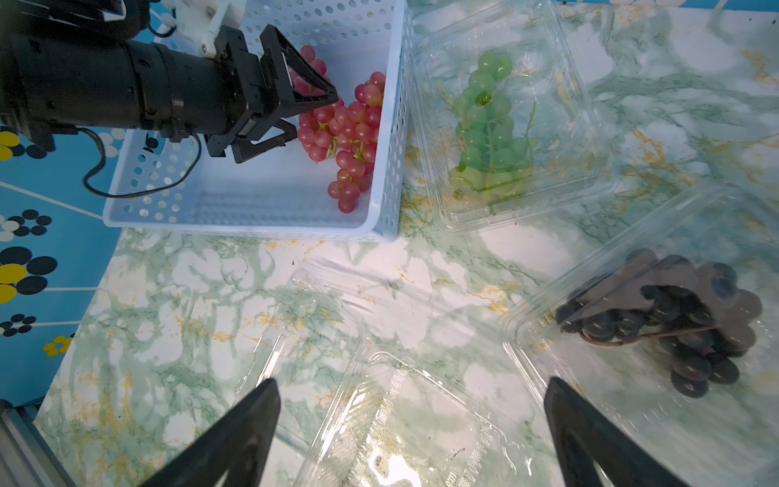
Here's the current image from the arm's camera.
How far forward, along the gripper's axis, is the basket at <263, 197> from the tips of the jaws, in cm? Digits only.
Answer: 27
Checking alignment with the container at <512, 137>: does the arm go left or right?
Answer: right
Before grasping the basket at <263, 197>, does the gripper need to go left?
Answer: Yes
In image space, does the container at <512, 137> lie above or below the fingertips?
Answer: Above
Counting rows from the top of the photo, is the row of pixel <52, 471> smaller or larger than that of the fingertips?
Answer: Larger
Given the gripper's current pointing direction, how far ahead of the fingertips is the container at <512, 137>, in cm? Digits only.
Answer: 20
